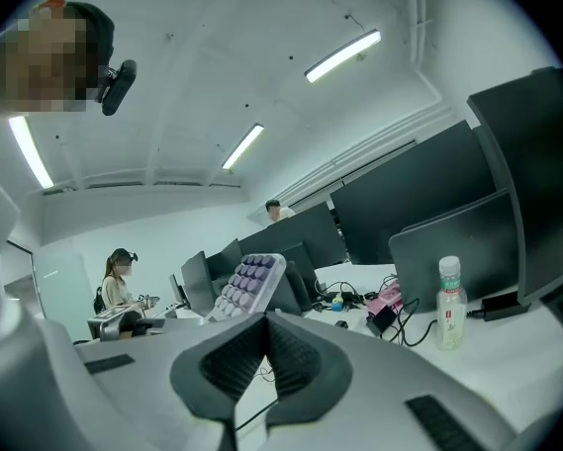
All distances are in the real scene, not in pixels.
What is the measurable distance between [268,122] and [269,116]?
0.15m

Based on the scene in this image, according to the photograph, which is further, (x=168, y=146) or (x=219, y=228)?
(x=219, y=228)

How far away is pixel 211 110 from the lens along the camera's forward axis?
6.784ft

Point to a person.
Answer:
(116, 285)

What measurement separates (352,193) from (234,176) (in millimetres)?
4336

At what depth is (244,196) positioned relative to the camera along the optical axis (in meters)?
4.60

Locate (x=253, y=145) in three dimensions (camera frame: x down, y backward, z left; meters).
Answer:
(-1.938, -3.360, 0.641)

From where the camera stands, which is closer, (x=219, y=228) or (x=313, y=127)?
(x=313, y=127)

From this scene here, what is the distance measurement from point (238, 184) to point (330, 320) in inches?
187.35

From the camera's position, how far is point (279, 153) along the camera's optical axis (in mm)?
3625

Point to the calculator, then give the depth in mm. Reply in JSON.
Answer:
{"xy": [246, 283], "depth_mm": 179}

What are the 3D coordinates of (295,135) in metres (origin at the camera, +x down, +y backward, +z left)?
(-2.136, -3.265, -0.352)

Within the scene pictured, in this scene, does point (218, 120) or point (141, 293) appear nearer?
point (141, 293)

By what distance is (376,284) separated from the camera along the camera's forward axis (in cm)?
57.9

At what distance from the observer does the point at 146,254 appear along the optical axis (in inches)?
83.52

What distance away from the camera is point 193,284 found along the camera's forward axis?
0.69m

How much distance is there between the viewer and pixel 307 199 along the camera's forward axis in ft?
13.15

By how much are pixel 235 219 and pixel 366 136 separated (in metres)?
3.52

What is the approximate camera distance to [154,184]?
9.201 feet
